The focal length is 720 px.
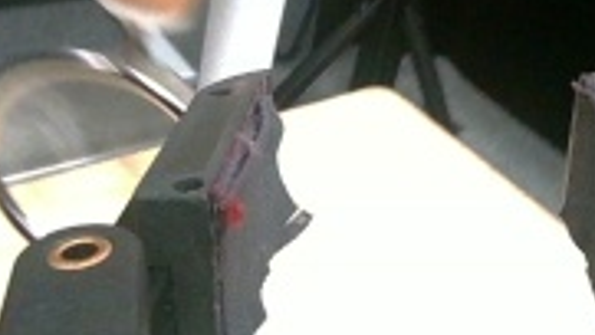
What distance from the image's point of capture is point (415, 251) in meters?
0.543

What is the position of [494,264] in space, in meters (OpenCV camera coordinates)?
(0.152, 0.074, 0.545)

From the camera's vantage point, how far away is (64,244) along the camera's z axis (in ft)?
0.248

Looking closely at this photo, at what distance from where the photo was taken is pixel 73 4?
1897 mm

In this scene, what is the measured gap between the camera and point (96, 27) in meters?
1.836

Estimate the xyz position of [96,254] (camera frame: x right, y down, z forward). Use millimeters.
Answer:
(-20, 9, 74)

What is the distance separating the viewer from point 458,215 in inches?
22.93

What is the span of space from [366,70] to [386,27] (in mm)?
90

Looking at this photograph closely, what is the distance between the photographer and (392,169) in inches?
24.27

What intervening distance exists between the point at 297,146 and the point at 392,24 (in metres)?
0.687

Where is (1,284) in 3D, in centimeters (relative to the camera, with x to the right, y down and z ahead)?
(-17.6, 6.9, 45.0)

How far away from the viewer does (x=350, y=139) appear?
0.637m

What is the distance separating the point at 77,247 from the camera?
0.248 ft

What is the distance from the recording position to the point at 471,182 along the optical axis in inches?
24.40
